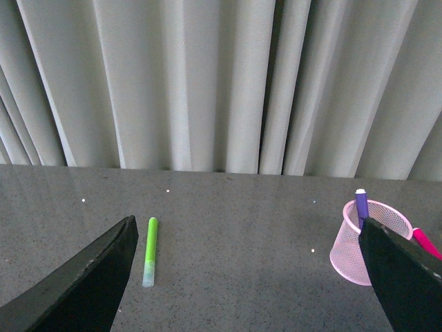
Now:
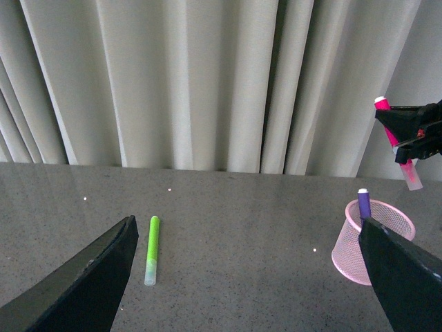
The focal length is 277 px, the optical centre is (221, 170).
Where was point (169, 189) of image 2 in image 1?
[167, 191]
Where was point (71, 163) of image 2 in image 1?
[69, 165]
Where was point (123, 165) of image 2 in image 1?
[122, 167]
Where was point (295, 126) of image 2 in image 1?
[293, 126]
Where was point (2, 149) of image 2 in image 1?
[1, 151]
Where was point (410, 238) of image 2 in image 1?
[409, 238]
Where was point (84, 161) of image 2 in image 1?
[83, 163]
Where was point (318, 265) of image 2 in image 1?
[316, 266]
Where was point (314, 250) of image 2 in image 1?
[312, 250]
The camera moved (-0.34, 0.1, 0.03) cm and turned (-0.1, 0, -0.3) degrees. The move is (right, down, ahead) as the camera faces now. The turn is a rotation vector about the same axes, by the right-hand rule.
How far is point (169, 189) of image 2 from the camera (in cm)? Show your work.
Same point in image 1: (167, 191)
Lens distortion: small
Without the rotation = (167, 191) rotated by (0.1, 0, 0.3) degrees = (167, 190)
Parallax in x = 167 - 169 = -2 px, too small to triangulate
Estimated depth ≈ 59.4 cm
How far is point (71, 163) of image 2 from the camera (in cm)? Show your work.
Same point in image 1: (69, 165)
Lens distortion: small
Without the rotation = (69, 165) rotated by (0.1, 0, 0.3) degrees = (69, 164)
Parallax in x = 69 - 71 = -2 px, too small to triangulate
Estimated depth ≈ 66.5 cm
